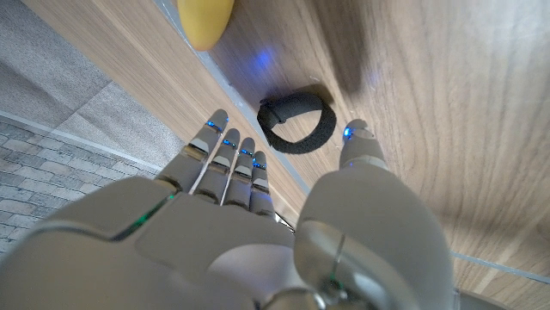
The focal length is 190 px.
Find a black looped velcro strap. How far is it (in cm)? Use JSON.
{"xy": [302, 102], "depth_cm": 17.4}
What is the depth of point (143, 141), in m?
0.414
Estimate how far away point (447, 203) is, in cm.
20.3
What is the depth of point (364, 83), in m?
0.139
